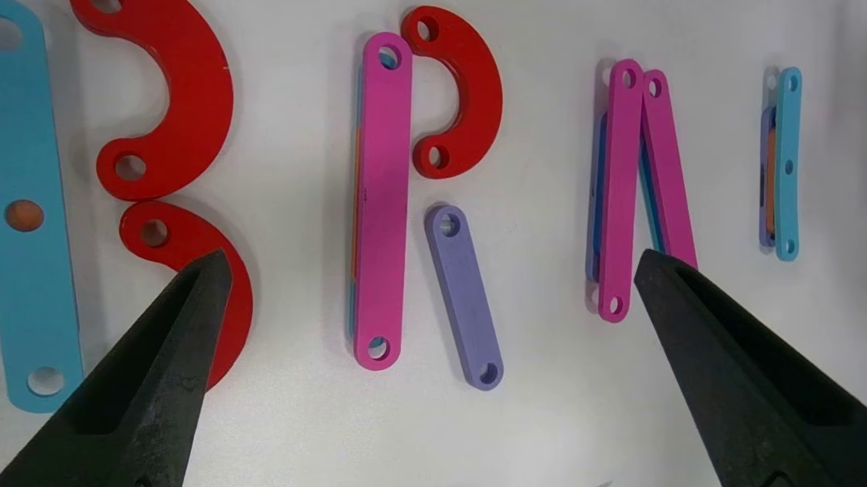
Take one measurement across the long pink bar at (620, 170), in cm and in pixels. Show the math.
Real size ≈ 13.0 cm
Endpoints: (611, 321), (628, 59)
Apparent size = √((628 - 611)² + (321 - 59)²) = 263 px
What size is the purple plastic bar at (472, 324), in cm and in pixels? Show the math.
Real size ≈ 8.7 cm
Endpoints: (441, 205), (489, 389)
Apparent size = √((489 - 441)² + (389 - 205)²) = 190 px
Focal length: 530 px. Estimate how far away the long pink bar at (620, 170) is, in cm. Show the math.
Depth = focal length × real size / apparent size = 530 × 13.0 / 263 = 26.2 cm
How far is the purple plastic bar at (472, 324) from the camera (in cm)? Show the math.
Depth = focal length × real size / apparent size = 530 × 8.7 / 190 = 24.3 cm
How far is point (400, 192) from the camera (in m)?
0.209
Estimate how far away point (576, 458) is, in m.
0.282
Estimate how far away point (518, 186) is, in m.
0.247
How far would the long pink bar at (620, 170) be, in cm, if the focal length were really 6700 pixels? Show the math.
Depth = focal length × real size / apparent size = 6700 × 13.0 / 263 = 331.2 cm
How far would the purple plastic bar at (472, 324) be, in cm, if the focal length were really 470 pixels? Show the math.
Depth = focal length × real size / apparent size = 470 × 8.7 / 190 = 21.5 cm
